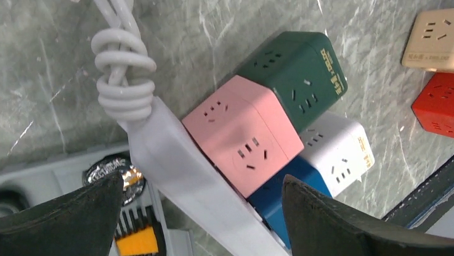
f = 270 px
Nudging the beige cube adapter at (439, 51) so it sits nearer the image's vertical centre line means moving it which way, right or left? Answer in JSON.
Answer: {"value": "left"}
If the picture loses rows of pixels from its bottom, does the beige cube adapter at (439, 51) outlast the red cube socket at (443, 107)? Answer in JSON.
Answer: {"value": "yes"}
Which half of the picture would contain the beige cube adapter at (439, 51), right or left, after a flip that keeps the left and right edges where they are? Answer in JSON.
Answer: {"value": "right"}
